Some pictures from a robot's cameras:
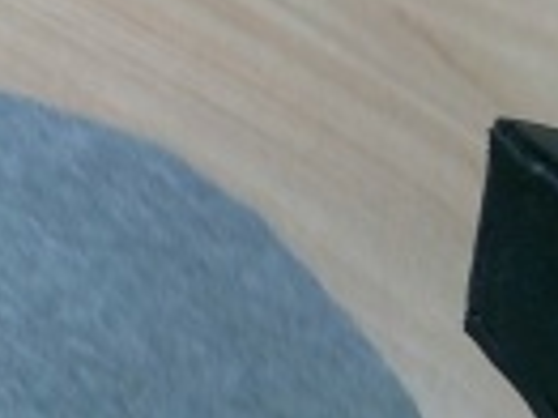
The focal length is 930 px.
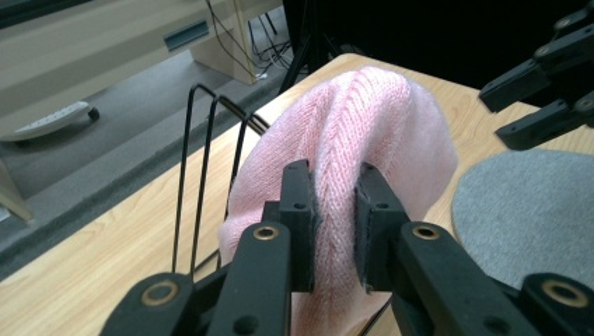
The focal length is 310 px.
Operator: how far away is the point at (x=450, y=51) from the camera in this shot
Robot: 117 cm, roughly.
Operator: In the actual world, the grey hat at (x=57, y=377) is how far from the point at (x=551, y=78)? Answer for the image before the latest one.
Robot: Roughly 14 cm in a straight line.
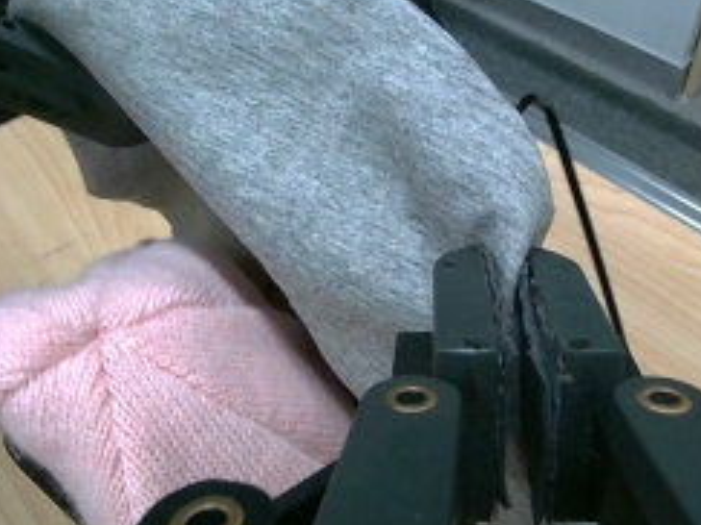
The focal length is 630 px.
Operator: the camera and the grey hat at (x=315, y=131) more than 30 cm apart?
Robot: no
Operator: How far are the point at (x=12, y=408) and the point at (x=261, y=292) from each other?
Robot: 5 cm
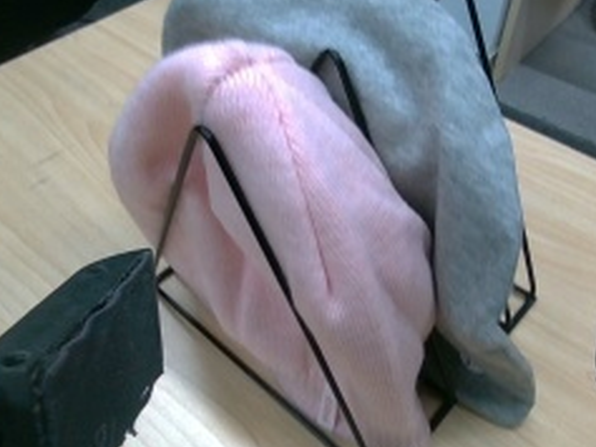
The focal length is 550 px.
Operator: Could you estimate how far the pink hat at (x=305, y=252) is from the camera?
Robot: Estimated at 18 cm.
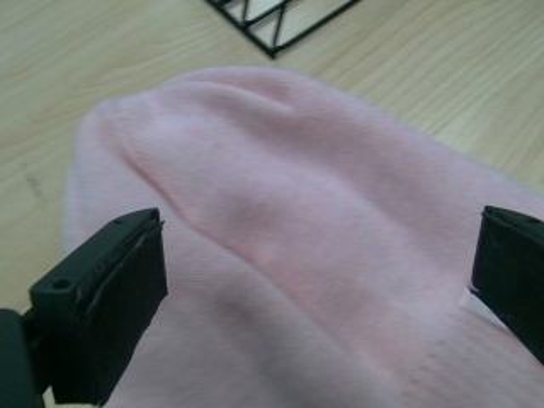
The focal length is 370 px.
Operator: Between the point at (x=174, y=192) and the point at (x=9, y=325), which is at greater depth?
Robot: My answer is the point at (x=174, y=192).
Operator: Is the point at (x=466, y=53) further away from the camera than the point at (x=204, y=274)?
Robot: yes
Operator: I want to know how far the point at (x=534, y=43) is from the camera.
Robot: 21 cm from the camera.
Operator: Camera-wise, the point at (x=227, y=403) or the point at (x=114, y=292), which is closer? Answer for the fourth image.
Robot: The point at (x=114, y=292), by the look of it.
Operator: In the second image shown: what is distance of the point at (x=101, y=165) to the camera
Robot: That's 132 cm.
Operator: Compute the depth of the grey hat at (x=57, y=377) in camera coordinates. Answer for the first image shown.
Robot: 19 cm, roughly.
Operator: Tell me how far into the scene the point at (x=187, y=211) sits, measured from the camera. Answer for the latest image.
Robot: Its depth is about 17 cm.
